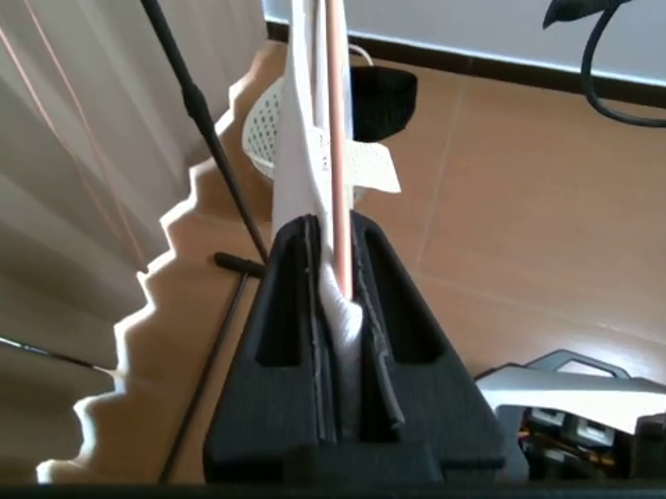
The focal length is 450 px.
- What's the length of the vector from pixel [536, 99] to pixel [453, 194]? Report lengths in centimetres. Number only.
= 49.3
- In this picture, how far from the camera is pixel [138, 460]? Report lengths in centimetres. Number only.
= 123.5
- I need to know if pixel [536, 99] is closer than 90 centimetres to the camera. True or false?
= false
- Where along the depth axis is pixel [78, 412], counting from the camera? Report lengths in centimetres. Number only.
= 125.3
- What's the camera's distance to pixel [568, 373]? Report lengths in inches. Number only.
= 41.4
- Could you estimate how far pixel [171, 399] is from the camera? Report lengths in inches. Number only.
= 51.2
